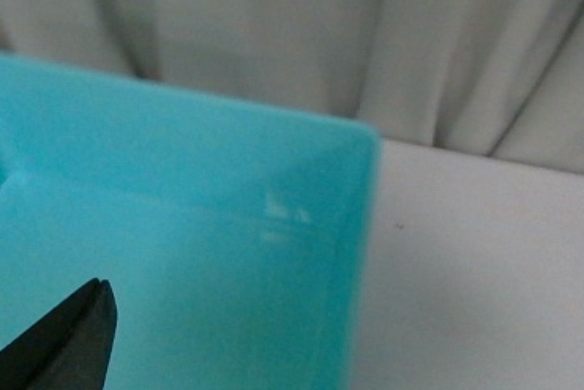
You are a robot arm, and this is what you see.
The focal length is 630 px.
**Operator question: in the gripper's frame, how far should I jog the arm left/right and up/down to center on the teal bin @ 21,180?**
Left 19 cm, down 15 cm.

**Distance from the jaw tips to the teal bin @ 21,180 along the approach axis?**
27 cm.

